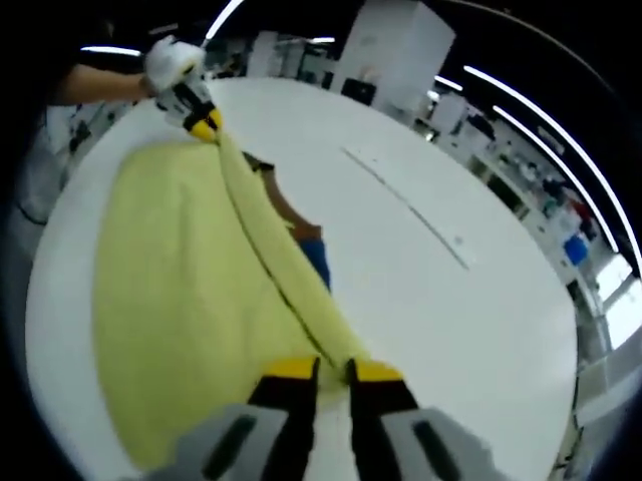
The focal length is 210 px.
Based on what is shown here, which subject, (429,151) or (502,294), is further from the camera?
(429,151)

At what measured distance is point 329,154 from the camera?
32.1 centimetres

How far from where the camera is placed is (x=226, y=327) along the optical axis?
0.115 metres

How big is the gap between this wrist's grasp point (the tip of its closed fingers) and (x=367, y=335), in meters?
0.025

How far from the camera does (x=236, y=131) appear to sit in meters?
0.310

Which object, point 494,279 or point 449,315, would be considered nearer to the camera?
point 449,315

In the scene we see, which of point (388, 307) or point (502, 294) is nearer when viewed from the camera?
point (388, 307)

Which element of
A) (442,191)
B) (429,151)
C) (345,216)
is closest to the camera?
(345,216)

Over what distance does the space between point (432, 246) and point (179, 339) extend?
0.271 meters

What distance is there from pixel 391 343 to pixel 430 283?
0.086 m

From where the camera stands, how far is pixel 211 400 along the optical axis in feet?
0.282

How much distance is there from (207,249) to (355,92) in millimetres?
2689

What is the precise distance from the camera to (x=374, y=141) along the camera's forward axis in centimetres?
44.8

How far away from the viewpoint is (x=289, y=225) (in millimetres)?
185

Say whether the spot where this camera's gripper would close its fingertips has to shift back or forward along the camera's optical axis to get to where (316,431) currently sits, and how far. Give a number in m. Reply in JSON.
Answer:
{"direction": "back", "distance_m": 0.032}

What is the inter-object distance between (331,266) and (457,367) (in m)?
0.148

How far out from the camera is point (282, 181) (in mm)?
236

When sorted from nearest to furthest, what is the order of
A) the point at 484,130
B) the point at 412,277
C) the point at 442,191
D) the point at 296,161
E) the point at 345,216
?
the point at 412,277 → the point at 345,216 → the point at 296,161 → the point at 442,191 → the point at 484,130

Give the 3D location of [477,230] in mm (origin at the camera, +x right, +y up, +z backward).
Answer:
(277, 53, -320)

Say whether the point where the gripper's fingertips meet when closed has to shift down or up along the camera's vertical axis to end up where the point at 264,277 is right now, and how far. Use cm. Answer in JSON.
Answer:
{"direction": "up", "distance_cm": 4.3}

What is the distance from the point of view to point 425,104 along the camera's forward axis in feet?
5.656

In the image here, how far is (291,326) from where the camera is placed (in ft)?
0.423

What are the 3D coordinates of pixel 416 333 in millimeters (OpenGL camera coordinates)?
(73, -61, -158)

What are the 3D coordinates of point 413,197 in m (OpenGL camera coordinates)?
(0.133, 0.097, -0.305)

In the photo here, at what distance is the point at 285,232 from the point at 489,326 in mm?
242

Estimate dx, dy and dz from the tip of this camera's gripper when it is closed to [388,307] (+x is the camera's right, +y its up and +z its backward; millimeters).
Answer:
(38, 16, -39)

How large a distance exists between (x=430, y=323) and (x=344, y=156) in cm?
29.4
